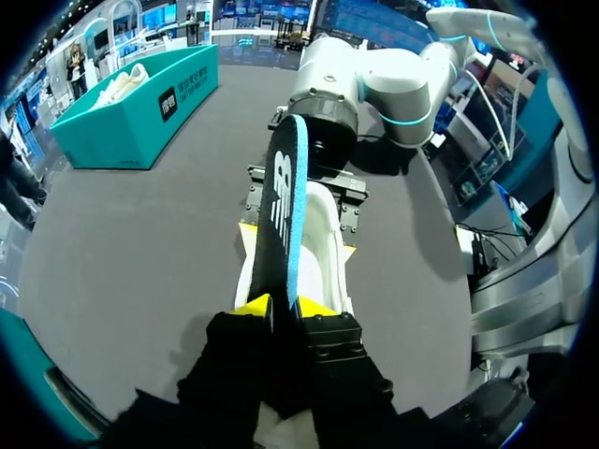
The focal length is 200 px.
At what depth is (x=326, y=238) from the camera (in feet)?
0.48

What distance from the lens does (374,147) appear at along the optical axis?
39.5 centimetres

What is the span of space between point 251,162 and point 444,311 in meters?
0.40

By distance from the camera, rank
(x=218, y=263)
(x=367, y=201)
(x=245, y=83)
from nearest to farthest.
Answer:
(x=218, y=263)
(x=367, y=201)
(x=245, y=83)

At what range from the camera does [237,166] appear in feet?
0.98

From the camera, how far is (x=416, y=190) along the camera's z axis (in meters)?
0.35

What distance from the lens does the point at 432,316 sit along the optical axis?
22.0cm

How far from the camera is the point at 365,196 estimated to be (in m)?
0.21

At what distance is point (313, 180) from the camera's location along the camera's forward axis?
19.7 centimetres

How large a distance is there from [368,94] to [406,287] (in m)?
0.29

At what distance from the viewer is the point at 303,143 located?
4.20 inches

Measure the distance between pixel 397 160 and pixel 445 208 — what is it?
0.15 meters

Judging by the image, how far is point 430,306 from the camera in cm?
22.8

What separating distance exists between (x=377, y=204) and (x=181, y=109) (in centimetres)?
42.2

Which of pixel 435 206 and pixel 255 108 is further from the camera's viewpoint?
pixel 255 108

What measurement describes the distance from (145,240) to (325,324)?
251mm

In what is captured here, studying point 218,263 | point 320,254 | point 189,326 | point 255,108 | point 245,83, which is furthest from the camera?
point 245,83

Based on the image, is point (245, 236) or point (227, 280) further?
point (227, 280)

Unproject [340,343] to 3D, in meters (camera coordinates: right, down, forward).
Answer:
(0.021, 0.052, 0.073)

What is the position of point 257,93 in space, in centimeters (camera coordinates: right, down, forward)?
(-9.5, -35.6, 45.0)

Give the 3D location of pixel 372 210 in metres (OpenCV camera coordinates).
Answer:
(0.127, -0.022, 0.299)

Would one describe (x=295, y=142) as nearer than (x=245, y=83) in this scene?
Yes

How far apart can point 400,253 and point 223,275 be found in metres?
0.25
